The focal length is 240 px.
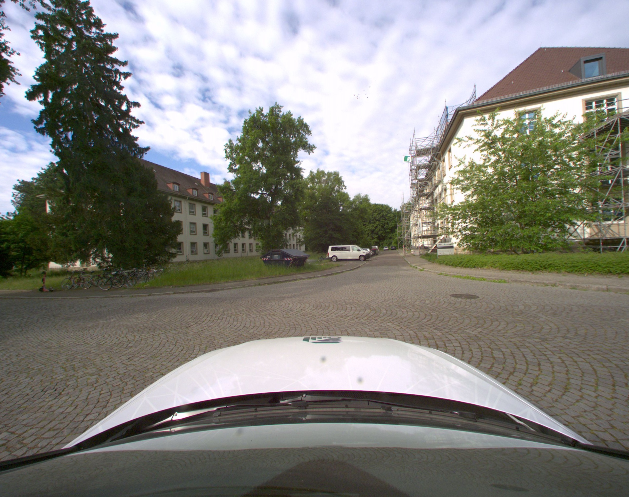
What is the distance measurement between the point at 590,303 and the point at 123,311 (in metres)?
12.0

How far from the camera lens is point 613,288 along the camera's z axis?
7.12m

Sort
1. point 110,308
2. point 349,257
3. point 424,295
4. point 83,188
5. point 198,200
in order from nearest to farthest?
1. point 424,295
2. point 110,308
3. point 83,188
4. point 349,257
5. point 198,200

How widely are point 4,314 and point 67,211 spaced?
18.7 meters

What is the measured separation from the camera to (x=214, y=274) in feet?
46.1

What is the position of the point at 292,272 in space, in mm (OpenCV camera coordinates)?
(-1785, 1629, 15583)

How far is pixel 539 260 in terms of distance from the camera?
10.1 metres

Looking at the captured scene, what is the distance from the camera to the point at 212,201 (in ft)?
157

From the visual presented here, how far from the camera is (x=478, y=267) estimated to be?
1257cm

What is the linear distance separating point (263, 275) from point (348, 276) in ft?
17.4

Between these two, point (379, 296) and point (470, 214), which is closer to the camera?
point (379, 296)

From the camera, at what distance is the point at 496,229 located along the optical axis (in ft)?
43.7

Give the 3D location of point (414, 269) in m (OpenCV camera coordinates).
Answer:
(6.37, 1.44, 15.61)

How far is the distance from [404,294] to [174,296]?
29.9 feet

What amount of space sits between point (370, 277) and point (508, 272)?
6131 mm

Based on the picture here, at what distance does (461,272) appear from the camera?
11.9m

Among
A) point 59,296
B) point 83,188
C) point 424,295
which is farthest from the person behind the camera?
point 83,188

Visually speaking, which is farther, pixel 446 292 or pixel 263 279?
pixel 263 279

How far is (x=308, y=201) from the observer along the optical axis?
47360 mm

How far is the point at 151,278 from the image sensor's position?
13.5m

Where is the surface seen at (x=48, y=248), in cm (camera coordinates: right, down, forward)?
(-2255, 14, 1962)

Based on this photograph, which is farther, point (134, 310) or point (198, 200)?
point (198, 200)

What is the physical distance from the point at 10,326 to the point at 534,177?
2153 centimetres
